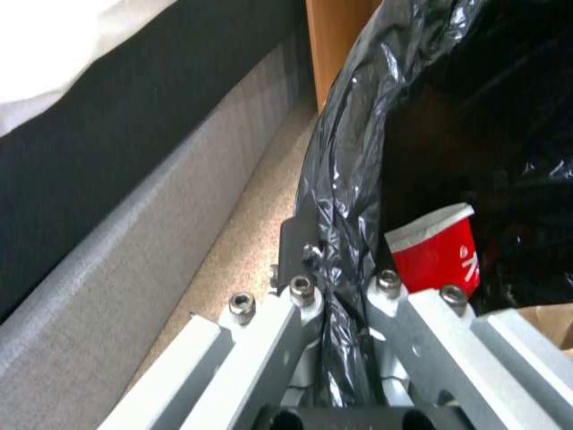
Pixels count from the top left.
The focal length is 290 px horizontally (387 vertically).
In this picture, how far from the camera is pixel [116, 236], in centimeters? about 39.2 centimeters
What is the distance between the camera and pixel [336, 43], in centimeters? about 64.8 centimeters
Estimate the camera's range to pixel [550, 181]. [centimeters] about 21.5 centimeters
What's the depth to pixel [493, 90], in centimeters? about 18.3 centimeters
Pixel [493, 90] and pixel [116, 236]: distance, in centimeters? about 42.6 centimeters
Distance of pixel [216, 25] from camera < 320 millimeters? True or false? false
